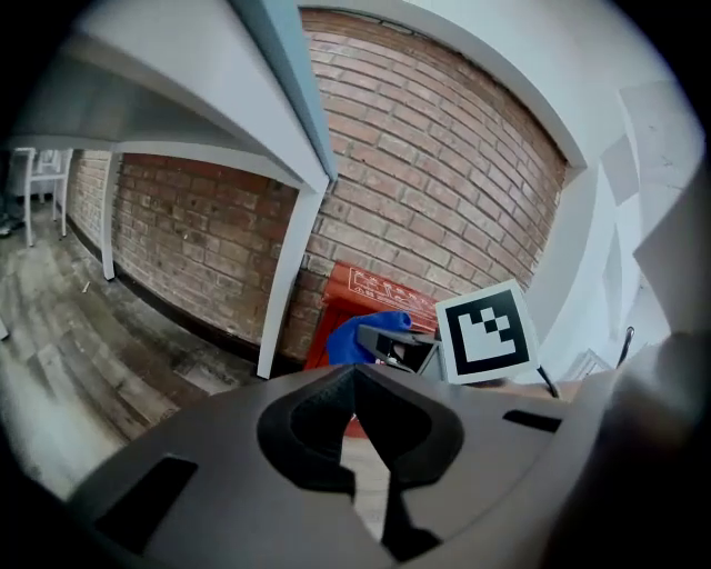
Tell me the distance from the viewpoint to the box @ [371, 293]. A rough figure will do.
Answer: 334 mm
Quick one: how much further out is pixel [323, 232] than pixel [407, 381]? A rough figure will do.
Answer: 389 mm
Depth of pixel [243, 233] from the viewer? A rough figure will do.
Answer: 452 mm
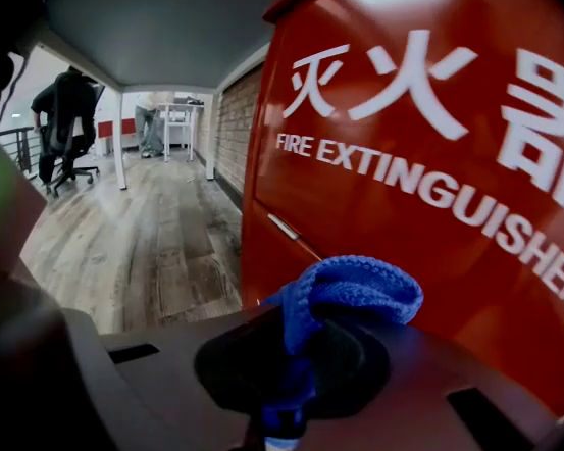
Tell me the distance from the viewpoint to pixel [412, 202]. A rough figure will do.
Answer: 44 mm
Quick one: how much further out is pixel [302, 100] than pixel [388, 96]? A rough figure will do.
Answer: 38 mm
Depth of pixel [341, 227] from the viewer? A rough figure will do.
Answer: 74 mm
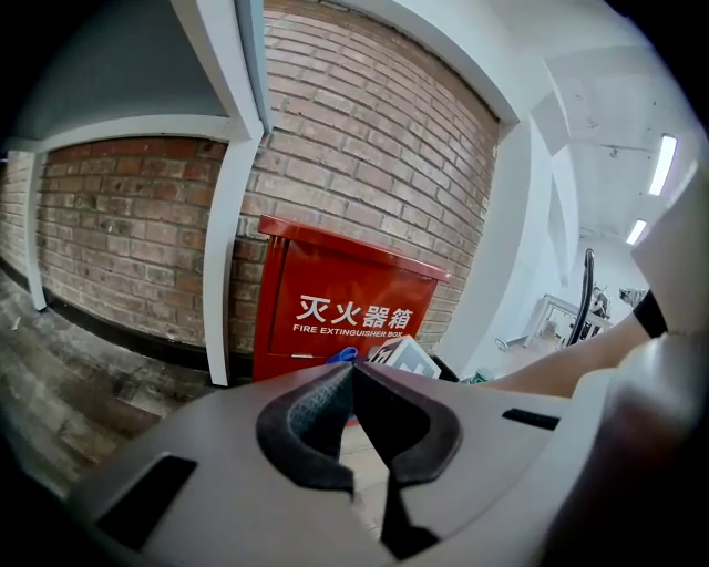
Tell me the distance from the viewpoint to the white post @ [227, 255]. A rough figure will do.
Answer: 324 mm
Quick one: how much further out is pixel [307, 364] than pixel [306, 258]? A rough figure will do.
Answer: 60 mm
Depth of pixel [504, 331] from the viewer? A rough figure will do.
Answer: 677 mm
